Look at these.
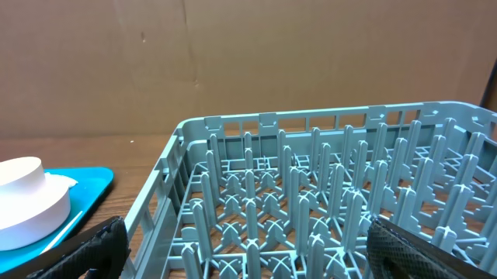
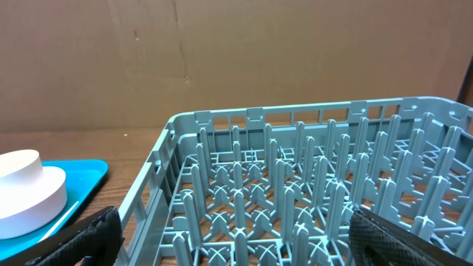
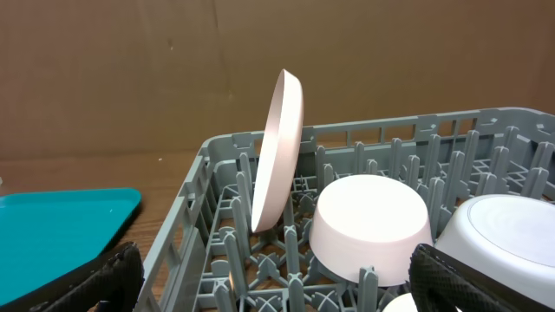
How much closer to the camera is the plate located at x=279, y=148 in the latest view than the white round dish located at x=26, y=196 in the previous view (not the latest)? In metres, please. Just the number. 0.081
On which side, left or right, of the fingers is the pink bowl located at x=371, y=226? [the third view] right
